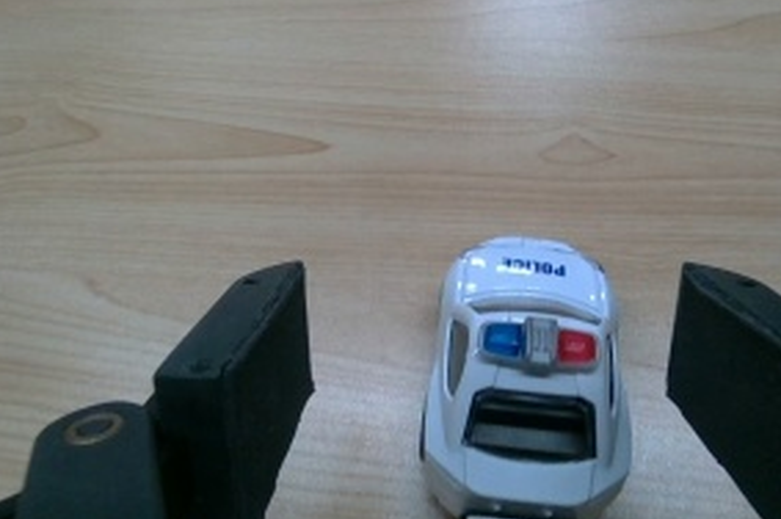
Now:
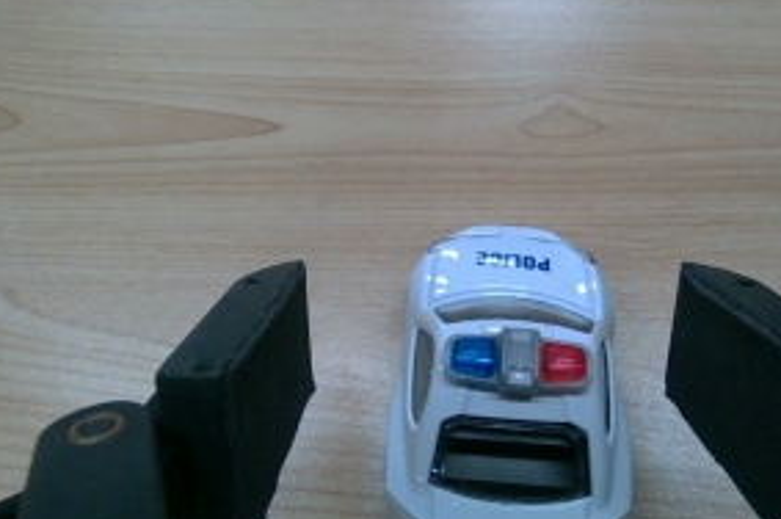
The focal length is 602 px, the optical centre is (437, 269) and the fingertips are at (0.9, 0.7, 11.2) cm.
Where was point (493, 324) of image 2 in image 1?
[518, 314]
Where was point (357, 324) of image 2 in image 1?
[394, 319]
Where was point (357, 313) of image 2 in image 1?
[394, 310]
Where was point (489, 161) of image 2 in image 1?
[512, 182]
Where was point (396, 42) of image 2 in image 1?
[430, 75]
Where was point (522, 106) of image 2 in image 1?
[541, 135]
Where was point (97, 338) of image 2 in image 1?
[168, 324]
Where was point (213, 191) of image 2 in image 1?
[269, 201]
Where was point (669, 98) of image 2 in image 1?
[671, 131]
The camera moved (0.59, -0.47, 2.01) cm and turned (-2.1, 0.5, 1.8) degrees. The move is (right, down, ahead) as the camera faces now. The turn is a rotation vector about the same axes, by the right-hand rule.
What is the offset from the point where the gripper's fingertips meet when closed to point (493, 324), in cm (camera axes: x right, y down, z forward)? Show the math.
Match in image 1: (518, 314)
Lens distortion: small
With the camera's turn undone = (518, 314) rotated by (2.1, -0.5, -1.8) degrees = (514, 289)
Parallax in y = 289 − 324 = -35 px
Pixels from centre = 289 − 269 = 20 px
Depth = (focal length × move down − pixels from centre × move ahead) ÷ parallax = (602 × (-0.47) − 20 × 2.01) ÷ (-35) = (-282.94 − 40.2) ÷ (-35) = -323.14 ÷ (-35) = 9.2 cm
Right of the camera = (x − centre x) × depth ÷ focal length = (493 − 437) × 9.2 ÷ 602 = 0.9 cm
Down from the camera = (y − centre y) × depth ÷ focal length = (324 − 269) × 9.2 ÷ 602 = 0.8 cm
From the fingertips = (right, down, depth) − fingertips = (0.9, 0.8, 9.2) − (0.9, 0.7, 11.2) = (0.0, 0.1, -2.0) cm
Would the fingertips close on that exact spot? yes
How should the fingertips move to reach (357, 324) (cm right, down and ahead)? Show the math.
Match in image 1: (394, 319)
Lens distortion: small
With the camera's turn undone = (394, 319) rotated by (2.1, -0.5, -1.8) degrees = (390, 298)
Parallax in x = 390 − 357 = 33 px
Pixels from centre = 390 − 437 = -47 px
Depth = (focal length × move right − pixels from centre × move ahead) ÷ parallax = (602 × 0.59 − (-47) × 2.01) ÷ 33 = (355.18 − (-94.47)) ÷ 33 = 449.65 ÷ 33 = 13.6 cm
Right of the camera = (x − centre x) × depth ÷ focal length = (357 − 437) × 13.6 ÷ 602 = -1.8 cm
Down from the camera = (y − centre y) × depth ÷ focal length = (324 − 269) × 13.6 ÷ 602 = 1.2 cm
From the fingertips = (right, down, depth) − fingertips = (-1.8, 1.2, 13.6) − (0.9, 0.7, 11.2) = (-2.7, 0.5, 2.4) cm
Would the fingertips close on that exact spot? no
